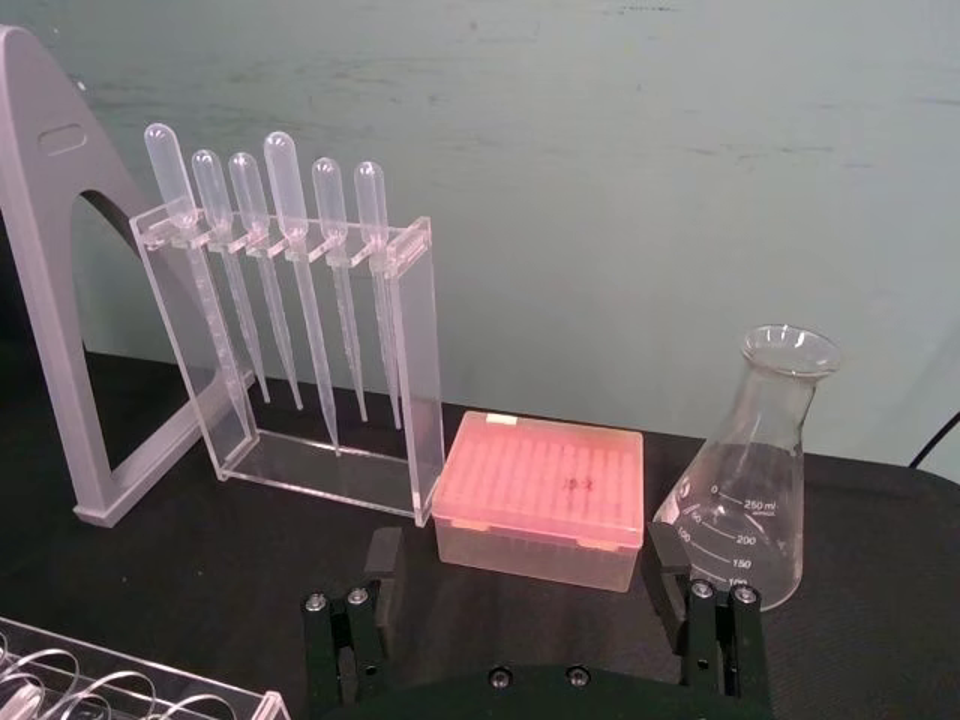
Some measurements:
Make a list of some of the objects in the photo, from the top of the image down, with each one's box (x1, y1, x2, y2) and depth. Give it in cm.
- white plastic stand: [0, 26, 200, 526]; 30.6 cm
- plastic transfer pipette: [144, 123, 252, 438]; 29.3 cm
- clear acrylic pipette rack: [130, 126, 444, 526]; 41.7 cm
- plastic transfer pipette: [264, 132, 339, 454]; 27.5 cm
- plastic transfer pipette: [192, 150, 270, 402]; 29.6 cm
- plastic transfer pipette: [230, 153, 303, 410]; 29.1 cm
- plastic transfer pipette: [312, 158, 368, 422]; 28.0 cm
- plastic transfer pipette: [354, 162, 400, 429]; 27.3 cm
- glass Erlenmeyer flask: [656, 326, 840, 609]; 29.8 cm
- pink pipette tip box: [432, 412, 644, 591]; 32.6 cm

